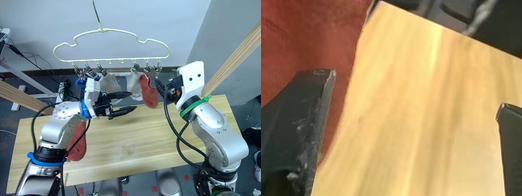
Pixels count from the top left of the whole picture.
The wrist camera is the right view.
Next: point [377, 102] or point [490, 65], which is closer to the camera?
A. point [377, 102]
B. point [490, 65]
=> A
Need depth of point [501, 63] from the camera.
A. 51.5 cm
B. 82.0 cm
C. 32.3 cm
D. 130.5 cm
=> A
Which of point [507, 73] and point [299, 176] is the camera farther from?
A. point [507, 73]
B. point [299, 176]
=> A
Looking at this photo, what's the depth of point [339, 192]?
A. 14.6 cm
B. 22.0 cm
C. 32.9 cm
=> C
